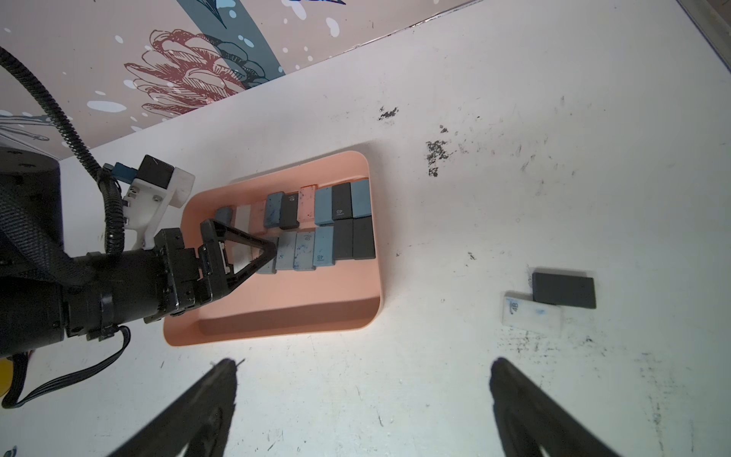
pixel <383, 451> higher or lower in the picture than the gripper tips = lower
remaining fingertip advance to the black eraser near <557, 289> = 4.7 in
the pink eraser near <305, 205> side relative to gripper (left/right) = left
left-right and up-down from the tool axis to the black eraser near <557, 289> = right 6.8 in; down 2.4 in
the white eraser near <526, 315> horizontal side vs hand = right
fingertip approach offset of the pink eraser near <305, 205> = 9.7 in
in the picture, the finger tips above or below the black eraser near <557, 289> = below
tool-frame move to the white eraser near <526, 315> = right 5.7 in; down 3.2 in; forward 4.4 in
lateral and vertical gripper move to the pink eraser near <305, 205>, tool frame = left 3.0 in; down 1.5 in
